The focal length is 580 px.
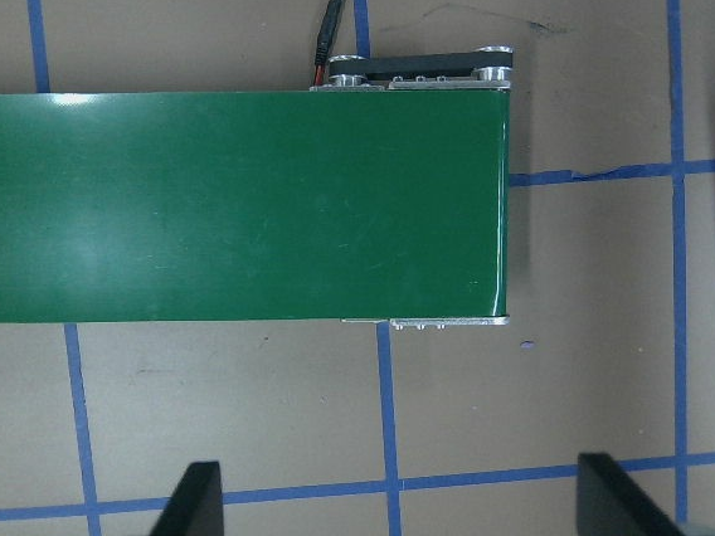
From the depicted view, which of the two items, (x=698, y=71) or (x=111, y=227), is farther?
(x=698, y=71)

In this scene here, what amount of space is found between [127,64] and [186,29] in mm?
51

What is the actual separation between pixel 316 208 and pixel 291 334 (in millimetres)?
123

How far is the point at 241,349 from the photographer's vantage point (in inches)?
18.10

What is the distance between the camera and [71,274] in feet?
1.25

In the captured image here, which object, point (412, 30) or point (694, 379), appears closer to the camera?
point (412, 30)

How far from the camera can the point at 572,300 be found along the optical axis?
46.2 centimetres

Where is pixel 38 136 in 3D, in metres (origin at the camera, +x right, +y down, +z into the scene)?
(-0.204, -0.084, 0.369)

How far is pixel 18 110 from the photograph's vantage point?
1.201 feet

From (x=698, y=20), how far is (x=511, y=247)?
0.22 metres

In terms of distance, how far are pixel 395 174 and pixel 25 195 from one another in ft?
0.79

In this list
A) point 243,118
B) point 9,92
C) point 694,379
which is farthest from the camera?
point 694,379

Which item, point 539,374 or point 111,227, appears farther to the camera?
point 539,374

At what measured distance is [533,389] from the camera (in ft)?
1.55

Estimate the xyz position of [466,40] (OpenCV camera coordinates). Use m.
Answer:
(0.082, -0.171, 0.432)

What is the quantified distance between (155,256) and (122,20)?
0.18 meters

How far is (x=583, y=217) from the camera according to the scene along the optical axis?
1.485 ft

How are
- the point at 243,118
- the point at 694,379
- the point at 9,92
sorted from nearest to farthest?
the point at 243,118 → the point at 9,92 → the point at 694,379

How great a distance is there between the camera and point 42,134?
0.37 metres

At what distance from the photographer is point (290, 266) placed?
384mm

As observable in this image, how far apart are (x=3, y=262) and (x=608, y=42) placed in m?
0.46

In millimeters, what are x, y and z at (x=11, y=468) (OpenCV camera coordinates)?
(-277, 161, 469)

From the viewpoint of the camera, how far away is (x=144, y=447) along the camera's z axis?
0.47 metres
